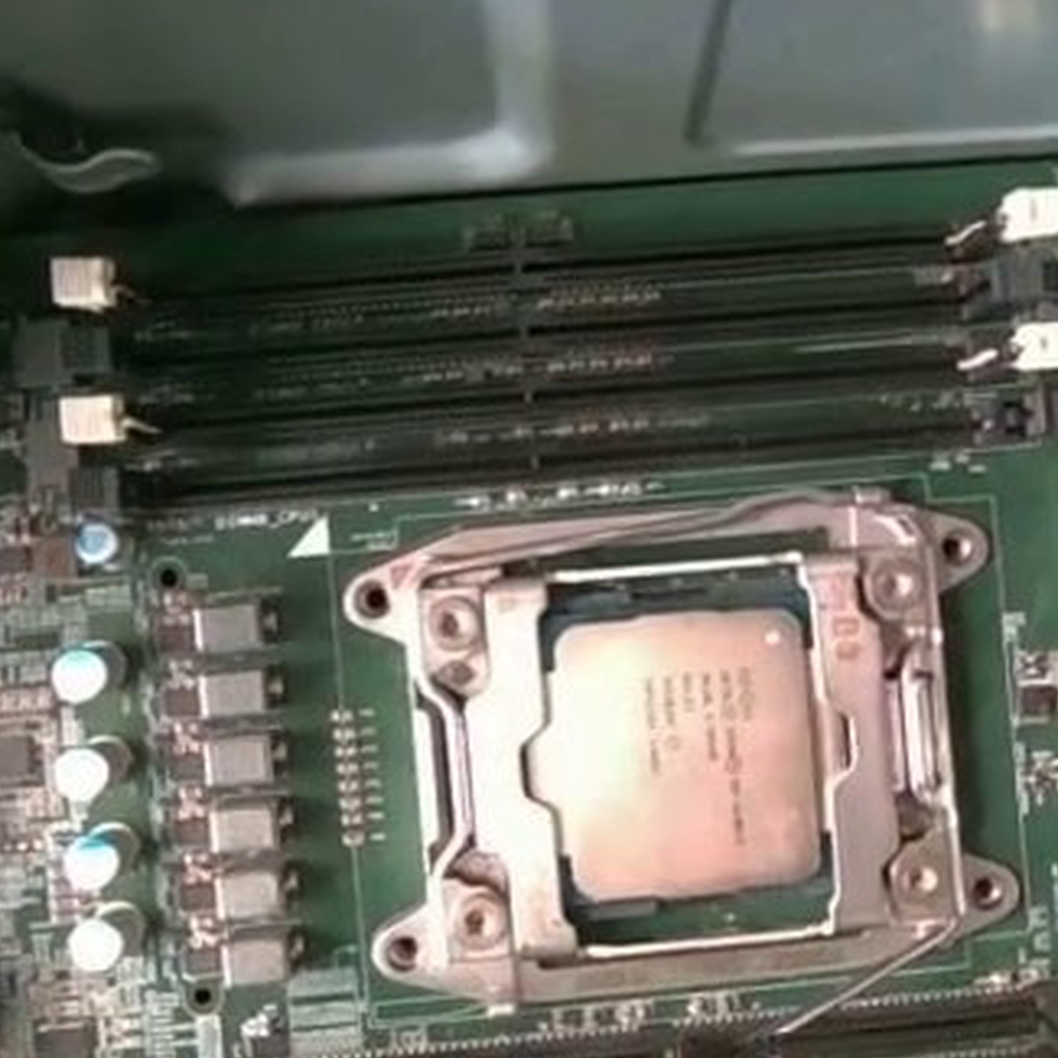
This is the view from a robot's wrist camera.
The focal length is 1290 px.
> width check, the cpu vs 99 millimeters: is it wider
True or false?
False.
